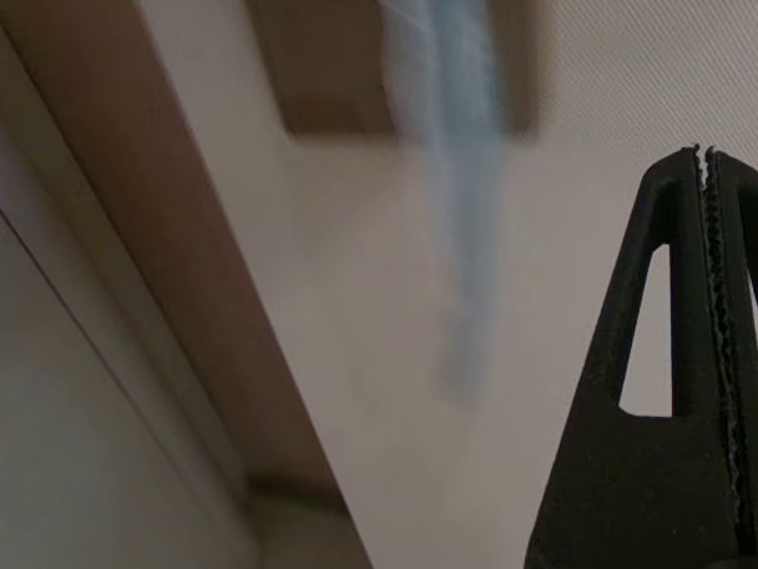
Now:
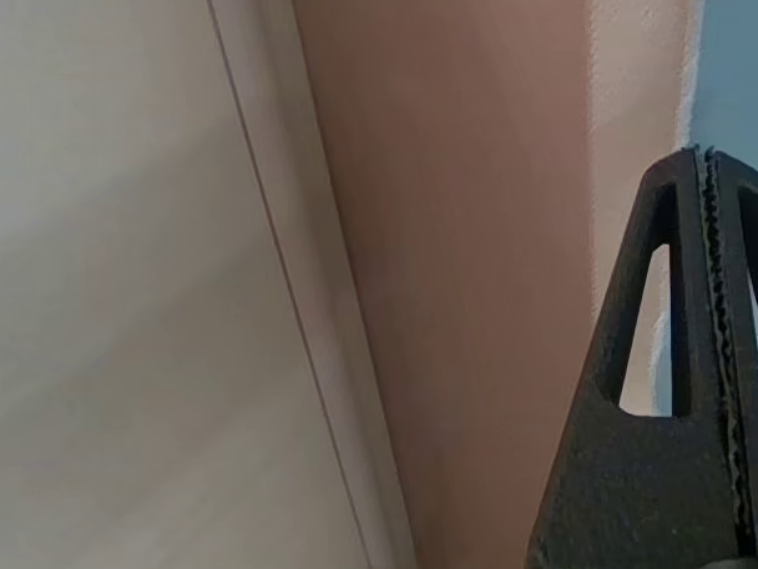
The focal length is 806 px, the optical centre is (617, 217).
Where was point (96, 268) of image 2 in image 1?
out of view
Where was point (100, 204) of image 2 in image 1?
out of view
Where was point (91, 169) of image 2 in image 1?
out of view
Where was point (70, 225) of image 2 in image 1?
out of view
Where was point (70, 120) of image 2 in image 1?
out of view
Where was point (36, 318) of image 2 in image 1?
out of view
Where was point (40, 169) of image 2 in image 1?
out of view
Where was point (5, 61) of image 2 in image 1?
out of view
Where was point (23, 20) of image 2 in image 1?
out of view
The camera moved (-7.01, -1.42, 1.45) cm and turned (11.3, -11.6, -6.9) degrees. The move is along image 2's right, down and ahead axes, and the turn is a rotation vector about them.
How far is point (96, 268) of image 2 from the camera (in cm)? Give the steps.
Same point in image 1: out of view, so can't triangulate
Estimated depth ≈ 38.8 cm
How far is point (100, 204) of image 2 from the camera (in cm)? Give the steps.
Same point in image 1: out of view, so can't triangulate
Estimated depth ≈ 37.8 cm
